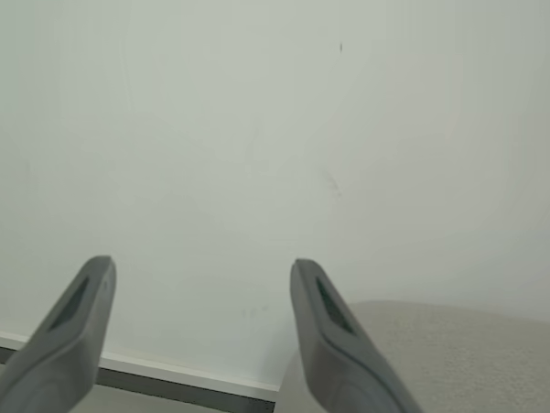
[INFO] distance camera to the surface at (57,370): 73 mm
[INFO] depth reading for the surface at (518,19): 563 mm
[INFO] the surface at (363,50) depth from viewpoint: 575 mm
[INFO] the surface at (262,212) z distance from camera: 644 mm
